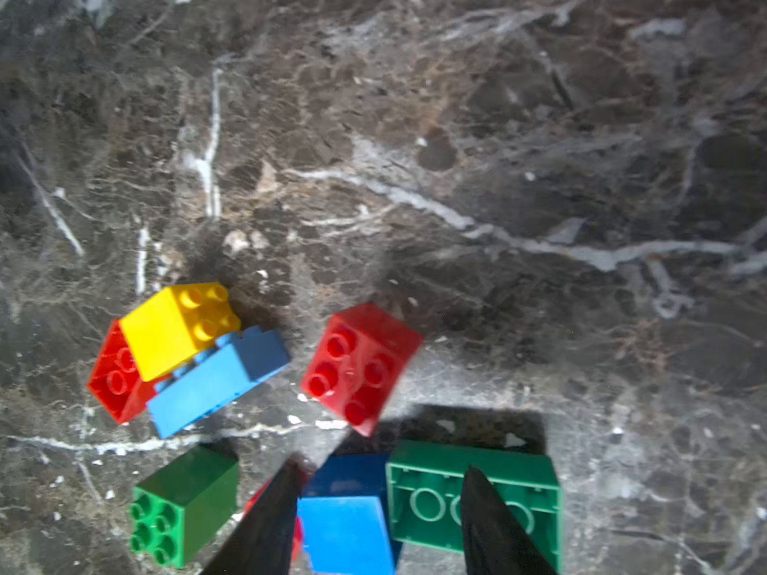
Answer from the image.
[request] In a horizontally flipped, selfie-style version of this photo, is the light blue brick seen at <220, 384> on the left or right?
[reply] right
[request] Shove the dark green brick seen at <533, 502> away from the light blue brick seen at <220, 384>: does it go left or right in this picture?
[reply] right
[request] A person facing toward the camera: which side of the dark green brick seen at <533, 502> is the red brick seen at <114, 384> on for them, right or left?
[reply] right
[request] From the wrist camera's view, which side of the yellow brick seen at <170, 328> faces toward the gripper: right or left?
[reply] right
